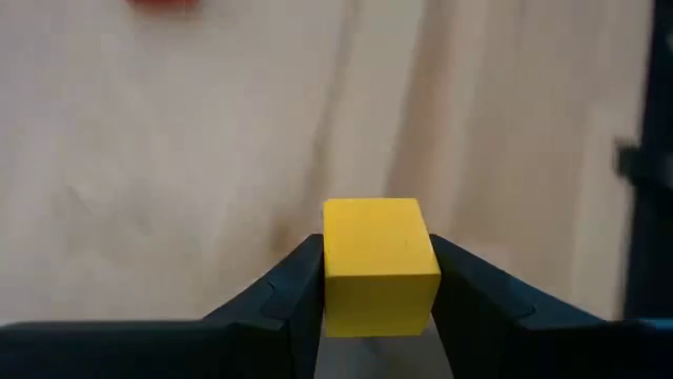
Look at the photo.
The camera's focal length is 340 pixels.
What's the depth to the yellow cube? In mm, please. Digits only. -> 87
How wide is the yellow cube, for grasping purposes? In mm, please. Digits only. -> 29
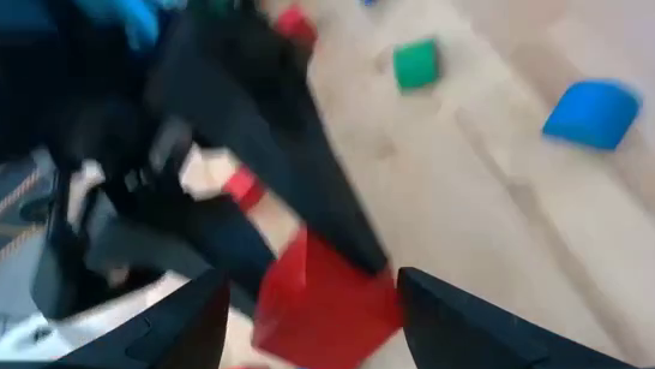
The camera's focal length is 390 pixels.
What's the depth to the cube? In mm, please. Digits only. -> 97
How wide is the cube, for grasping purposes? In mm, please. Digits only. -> 39
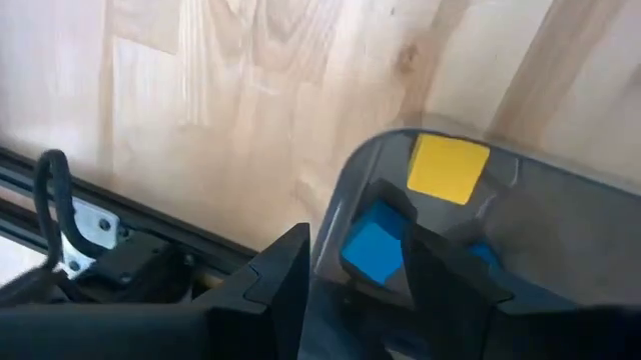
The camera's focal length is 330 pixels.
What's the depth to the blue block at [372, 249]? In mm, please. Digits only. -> 182
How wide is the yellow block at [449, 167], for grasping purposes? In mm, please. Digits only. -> 32
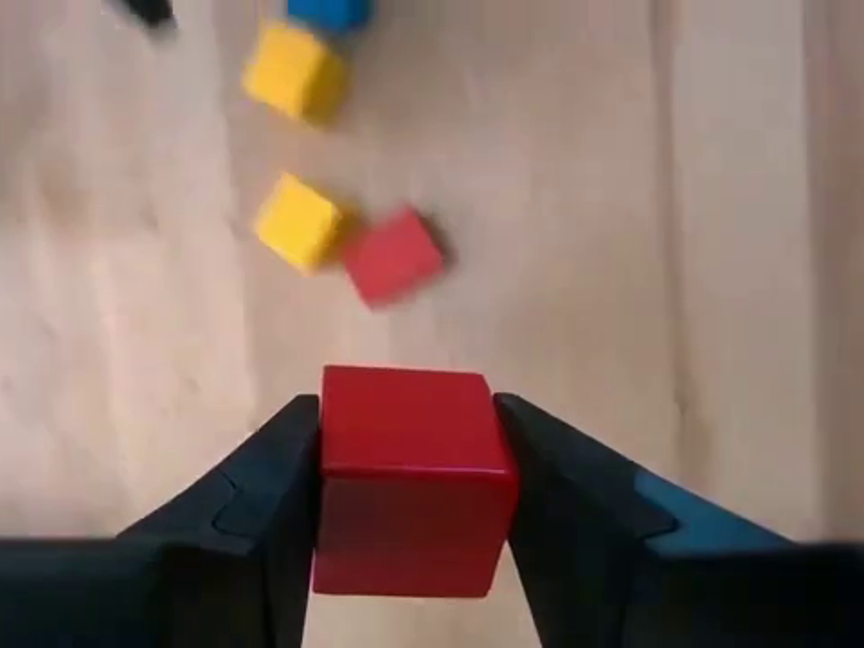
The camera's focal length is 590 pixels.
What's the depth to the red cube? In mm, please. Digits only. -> 85
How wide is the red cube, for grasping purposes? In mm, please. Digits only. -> 29
